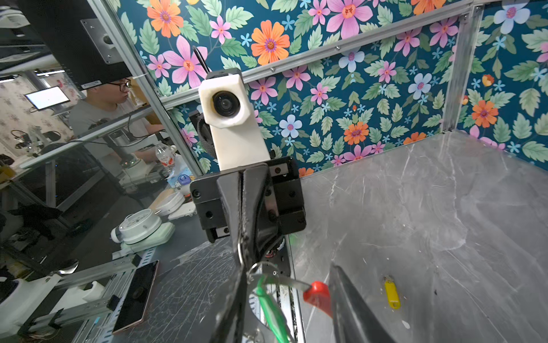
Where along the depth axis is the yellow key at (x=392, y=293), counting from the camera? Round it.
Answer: Somewhere near 0.39 m.
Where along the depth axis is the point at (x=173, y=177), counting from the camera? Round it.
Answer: Somewhere near 0.80 m.
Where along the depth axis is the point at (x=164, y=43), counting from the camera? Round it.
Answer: Somewhere near 0.55 m.
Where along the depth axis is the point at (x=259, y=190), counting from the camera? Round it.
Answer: Somewhere near 0.15 m.
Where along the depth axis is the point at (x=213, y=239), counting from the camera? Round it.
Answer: Somewhere near 0.19 m.
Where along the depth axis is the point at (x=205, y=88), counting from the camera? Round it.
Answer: Somewhere near 0.14 m.
